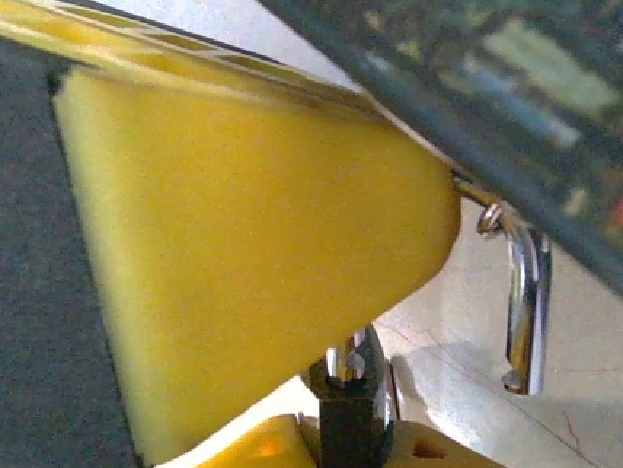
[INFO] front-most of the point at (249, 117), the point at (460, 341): the point at (249, 117)
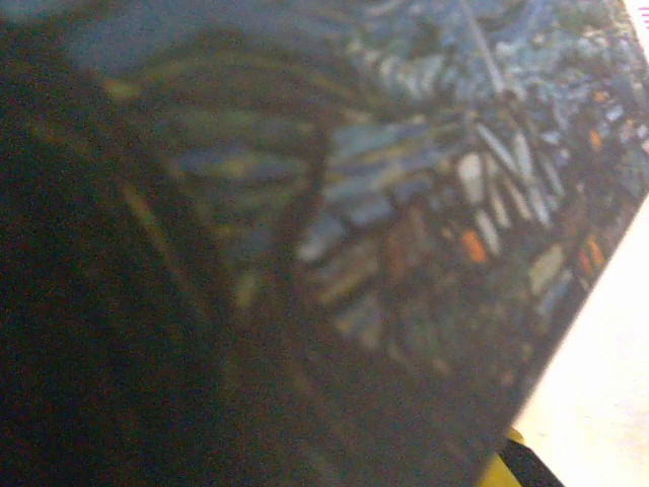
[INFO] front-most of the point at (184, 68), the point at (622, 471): the point at (184, 68)
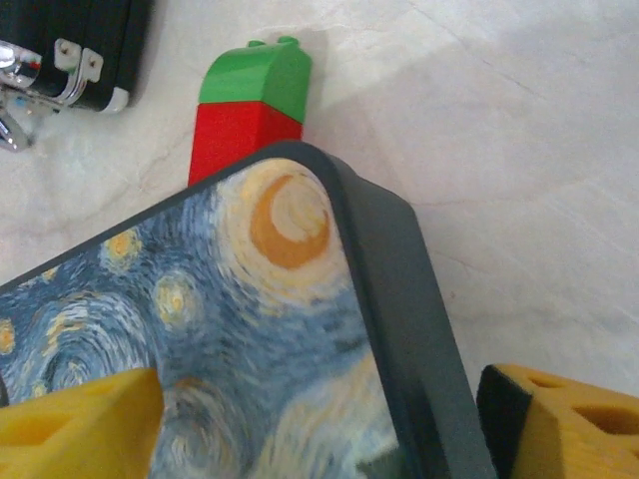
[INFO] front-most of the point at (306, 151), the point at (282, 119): the point at (306, 151)
